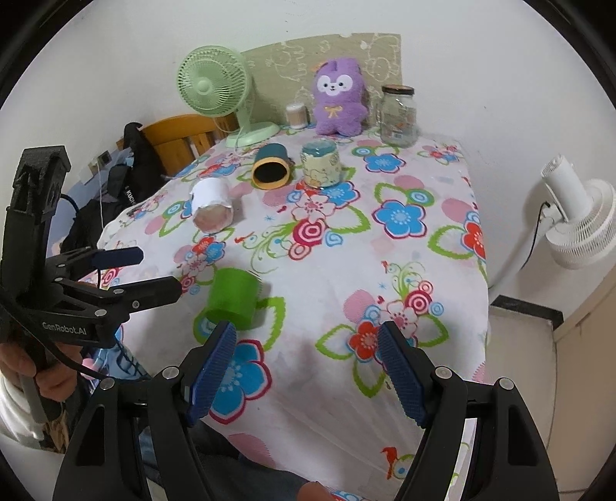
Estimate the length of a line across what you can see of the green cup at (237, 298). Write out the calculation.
Physical size ≈ 4.9 cm
Edge pixels: (209, 292), (256, 303)
Size in the image = √((256 - 209)² + (303 - 292)²) = 48 px
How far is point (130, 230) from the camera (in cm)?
42.9
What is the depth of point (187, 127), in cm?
76.8
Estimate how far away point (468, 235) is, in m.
0.272
